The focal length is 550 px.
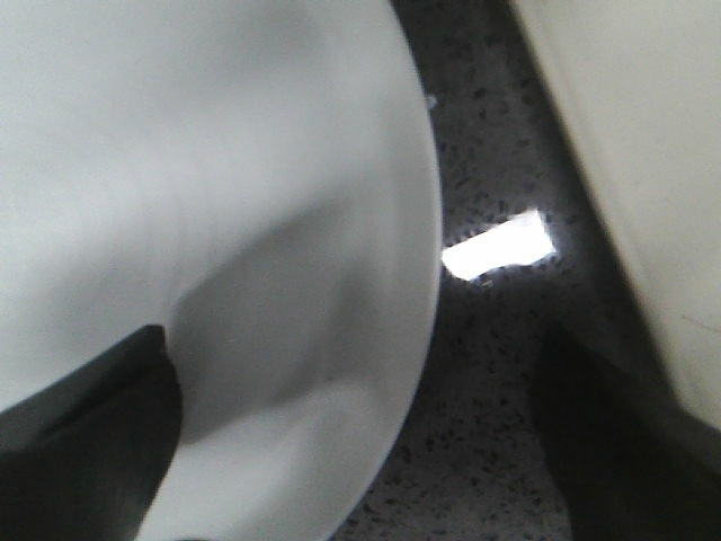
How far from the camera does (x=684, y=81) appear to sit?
0.367ft

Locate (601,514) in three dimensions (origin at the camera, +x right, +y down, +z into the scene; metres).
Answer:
(0.037, 0.042, 0.086)

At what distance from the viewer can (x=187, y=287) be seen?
0.122 meters

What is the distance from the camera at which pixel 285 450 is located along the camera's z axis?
0.126 meters

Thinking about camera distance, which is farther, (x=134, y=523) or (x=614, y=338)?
(x=614, y=338)

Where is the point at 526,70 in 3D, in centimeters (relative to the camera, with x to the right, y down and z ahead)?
(3.4, -3.6, 11.4)

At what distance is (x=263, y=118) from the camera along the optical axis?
0.385 ft

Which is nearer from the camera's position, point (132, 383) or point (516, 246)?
point (132, 383)

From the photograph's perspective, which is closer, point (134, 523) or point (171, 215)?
point (134, 523)

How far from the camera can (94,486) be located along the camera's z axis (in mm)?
81

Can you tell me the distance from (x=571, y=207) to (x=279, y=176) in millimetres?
62

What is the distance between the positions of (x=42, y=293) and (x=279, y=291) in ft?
0.176

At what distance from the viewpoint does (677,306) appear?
0.385 feet

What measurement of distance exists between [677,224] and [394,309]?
2.41 inches

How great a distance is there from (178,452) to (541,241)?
9.3cm

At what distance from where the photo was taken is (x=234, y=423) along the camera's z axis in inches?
4.92

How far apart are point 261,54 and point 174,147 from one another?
2.7cm

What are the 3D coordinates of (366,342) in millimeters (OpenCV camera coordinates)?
(1, 21, 121)

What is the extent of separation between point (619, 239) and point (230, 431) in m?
0.095

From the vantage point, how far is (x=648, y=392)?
80 millimetres

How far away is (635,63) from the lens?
112 millimetres
